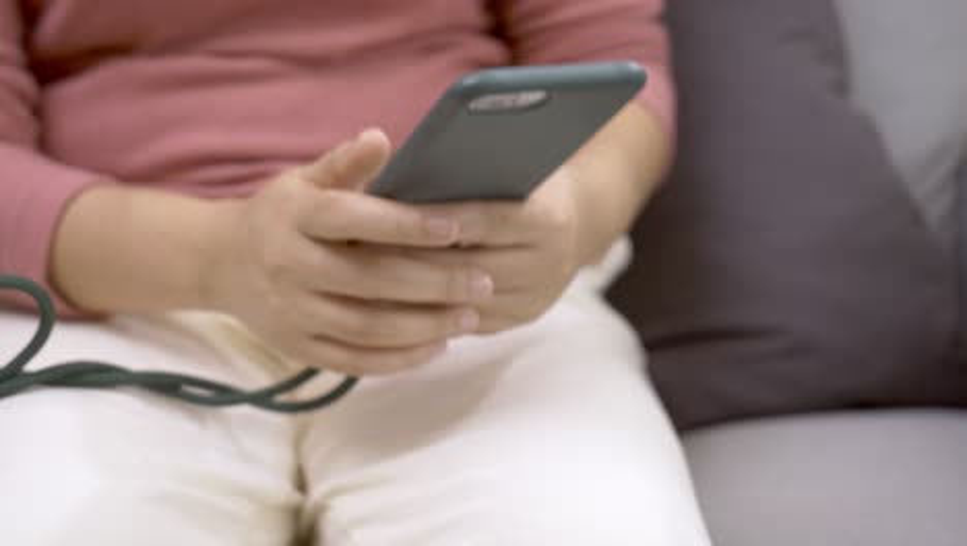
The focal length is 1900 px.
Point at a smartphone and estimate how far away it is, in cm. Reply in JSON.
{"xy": [507, 131], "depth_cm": 73.4}
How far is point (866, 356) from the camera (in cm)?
99.9
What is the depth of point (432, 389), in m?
0.879
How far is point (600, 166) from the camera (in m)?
0.924
